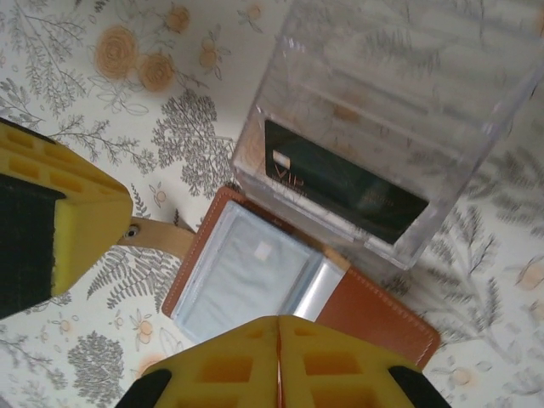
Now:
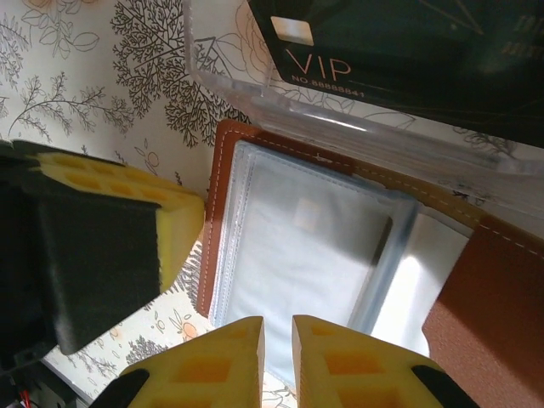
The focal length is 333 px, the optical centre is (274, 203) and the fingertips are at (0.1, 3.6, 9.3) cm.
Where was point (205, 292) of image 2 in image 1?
[173, 296]
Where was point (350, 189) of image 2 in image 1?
[290, 242]
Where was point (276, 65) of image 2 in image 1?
[266, 168]
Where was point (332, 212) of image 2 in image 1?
[278, 252]
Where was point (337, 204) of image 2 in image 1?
[281, 248]
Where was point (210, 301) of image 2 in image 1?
[175, 303]
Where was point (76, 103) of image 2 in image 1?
[111, 143]
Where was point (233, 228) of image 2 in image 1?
[212, 252]
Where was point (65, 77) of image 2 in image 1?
[109, 125]
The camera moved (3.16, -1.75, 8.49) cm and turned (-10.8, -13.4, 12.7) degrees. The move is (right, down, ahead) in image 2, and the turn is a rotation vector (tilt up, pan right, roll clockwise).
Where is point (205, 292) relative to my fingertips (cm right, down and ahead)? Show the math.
In image 1: (173, 296)
Lens distortion: small
With the camera's turn undone = (173, 296) rotated by (10.8, 13.4, -12.7) degrees = (270, 239)
Parallax in x = 270 - 205 = 65 px
Pixels from centre = 270 - 274 = -4 px
Depth = (focal length * move right - pixels from centre * move ahead) / parallax = (333 * 3.16 - (-4) * 8.49) / 65 = (1052.28 - (-33.96)) / 65 = 1086.24 / 65 = 16.7 cm
Right of the camera = (x - centre x) * depth / focal length = (205 - 274) * 16.7 / 333 = -3.5 cm
Down from the camera = (y - centre y) * depth / focal length = (292 - 203) * 16.7 / 333 = 4.5 cm
Offset = (right, down, depth) - fingertips = (-3.5, 4.5, 16.7) - (0.1, 3.6, 9.3) = (-3.6, 0.9, 7.4) cm
Would closing now pinch that exact spot? no
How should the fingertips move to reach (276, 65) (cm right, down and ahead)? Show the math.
In image 1: (266, 168)
Lens distortion: small
With the camera's turn undone = (266, 168) rotated by (10.8, 13.4, -12.7) degrees = (330, 95)
Parallax in x = 330 - 276 = 54 px
Pixels from centre = 330 - 274 = 56 px
Depth = (focal length * move right - pixels from centre * move ahead) / parallax = (333 * 3.16 - 56 * 8.49) / 54 = (1052.28 - 475.44) / 54 = 576.84 / 54 = 10.7 cm
Right of the camera = (x - centre x) * depth / focal length = (276 - 274) * 10.7 / 333 = 0.1 cm
Down from the camera = (y - centre y) * depth / focal length = (65 - 203) * 10.7 / 333 = -4.4 cm
Offset = (right, down, depth) - fingertips = (0.1, -4.4, 10.7) - (0.1, 3.6, 9.3) = (0.0, -8.0, 1.4) cm
Would closing now pinch that exact spot? no
